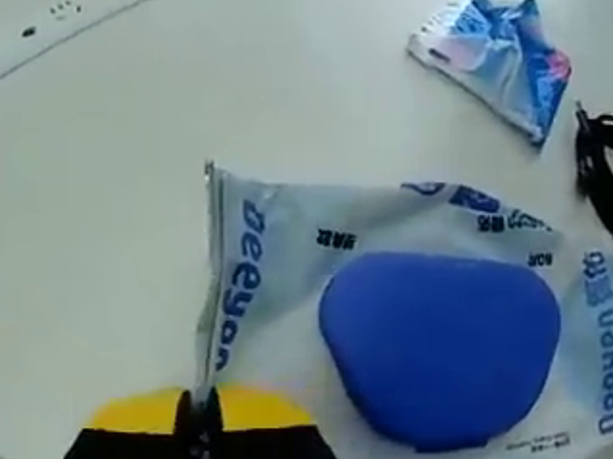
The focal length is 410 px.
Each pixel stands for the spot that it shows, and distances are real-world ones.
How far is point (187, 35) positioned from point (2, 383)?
0.659ft

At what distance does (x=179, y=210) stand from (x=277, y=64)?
4.01 inches

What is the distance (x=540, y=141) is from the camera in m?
0.216

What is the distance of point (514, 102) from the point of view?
21.2 cm

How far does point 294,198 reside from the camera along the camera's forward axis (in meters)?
0.151

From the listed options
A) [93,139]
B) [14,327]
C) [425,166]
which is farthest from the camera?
[425,166]

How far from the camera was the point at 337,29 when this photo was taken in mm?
231

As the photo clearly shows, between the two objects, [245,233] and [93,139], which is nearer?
[245,233]

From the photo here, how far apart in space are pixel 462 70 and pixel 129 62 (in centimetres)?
19.5

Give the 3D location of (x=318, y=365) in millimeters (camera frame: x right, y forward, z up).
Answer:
(6, 133, -46)

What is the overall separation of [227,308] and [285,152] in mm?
80

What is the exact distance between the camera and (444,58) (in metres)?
0.223

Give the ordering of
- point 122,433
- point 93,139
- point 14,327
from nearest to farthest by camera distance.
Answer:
point 122,433 < point 14,327 < point 93,139

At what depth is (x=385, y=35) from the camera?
0.781ft

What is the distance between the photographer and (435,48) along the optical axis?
9.00 inches

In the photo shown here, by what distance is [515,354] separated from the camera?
144mm

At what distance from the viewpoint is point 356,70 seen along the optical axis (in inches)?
8.47

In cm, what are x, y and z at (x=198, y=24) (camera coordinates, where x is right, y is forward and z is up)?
(-5.9, 21.2, 12.2)

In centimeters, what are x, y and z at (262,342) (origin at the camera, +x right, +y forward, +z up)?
(-1.4, 13.1, -3.8)

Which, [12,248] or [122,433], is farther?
[12,248]

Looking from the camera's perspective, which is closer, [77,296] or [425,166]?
[77,296]

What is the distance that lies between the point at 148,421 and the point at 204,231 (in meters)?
0.084

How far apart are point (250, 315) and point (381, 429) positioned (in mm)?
61
